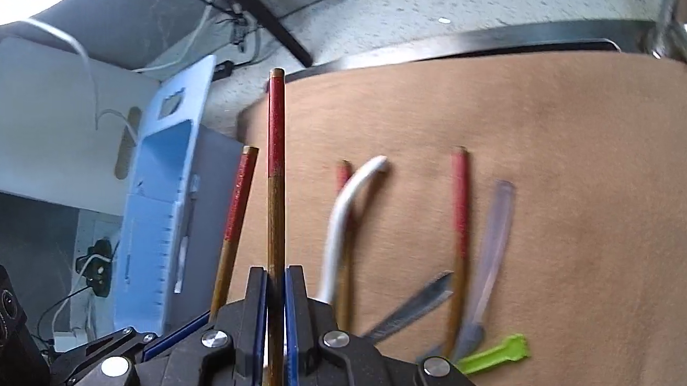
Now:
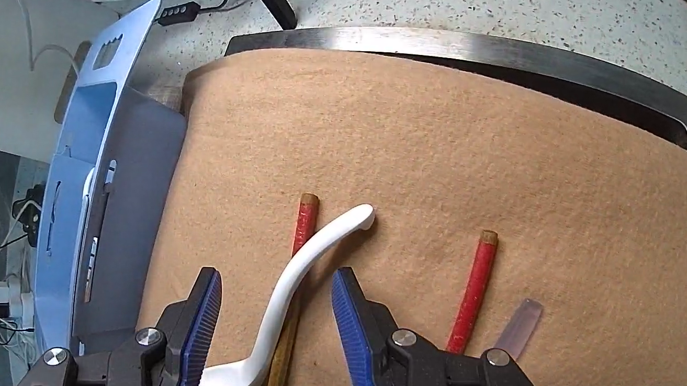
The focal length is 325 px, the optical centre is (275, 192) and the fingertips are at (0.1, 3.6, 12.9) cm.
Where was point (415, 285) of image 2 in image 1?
[423, 197]
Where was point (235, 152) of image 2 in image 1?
[288, 151]
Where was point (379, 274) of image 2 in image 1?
[398, 197]
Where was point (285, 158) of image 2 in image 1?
[323, 144]
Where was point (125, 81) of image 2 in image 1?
[198, 115]
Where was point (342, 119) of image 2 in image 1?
[354, 110]
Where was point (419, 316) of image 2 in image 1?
[432, 216]
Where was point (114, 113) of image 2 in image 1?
[194, 139]
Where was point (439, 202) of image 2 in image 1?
[424, 141]
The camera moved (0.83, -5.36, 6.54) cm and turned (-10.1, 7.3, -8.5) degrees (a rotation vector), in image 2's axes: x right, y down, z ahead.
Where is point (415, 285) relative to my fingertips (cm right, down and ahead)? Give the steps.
Same point in image 1: (423, 197)
Lens distortion: noticeable, but triangulation still works here
Corrected for the turn = (423, 197) rotated by (10.1, -7.3, 8.5) degrees = (378, 159)
Parallax in y = 159 - 285 = -126 px
Pixels from centre = 159 - 192 = -33 px
Depth = (focal length · move down - pixels from centre · move ahead) / parallax = (325 · (-5.36) - (-33) · 6.54) / (-126) = (-1742 - (-215.82)) / (-126) = -1526.18 / (-126) = 12.1 cm
Right of the camera ≈ 5.8 cm
Down from the camera ≈ 3.8 cm
Offset = (right, down, depth) - fingertips = (5.8, 3.8, 12.1) - (0.1, 3.6, 12.9) = (5.7, 0.2, -0.8) cm
If I closed now, would that point be between the fingertips? no
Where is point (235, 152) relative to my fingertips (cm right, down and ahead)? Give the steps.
Same point in image 1: (288, 151)
Lens distortion: small
Corrected for the turn = (288, 151) rotated by (10.1, -7.3, 8.5) degrees = (257, 90)
Parallax in y = 90 - 152 = -62 px
Pixels from centre = 90 - 192 = -102 px
Depth = (focal length · move down - pixels from centre · move ahead) / parallax = (325 · (-5.36) - (-102) · 6.54) / (-62) = (-1742 - (-667.08)) / (-62) = -1074.92 / (-62) = 17.3 cm
Right of the camera = (x - centre x) · depth / focal length = (235 - 275) · 17.3 / 325 = -2.1 cm
Down from the camera = (y - centre y) · depth / focal length = (152 - 192) · 17.3 / 325 = -2.1 cm
Offset = (right, down, depth) - fingertips = (-2.1, -2.1, 17.3) - (0.1, 3.6, 12.9) = (-2.2, -5.7, 4.4) cm
If I closed now, would that point be between the fingertips? no
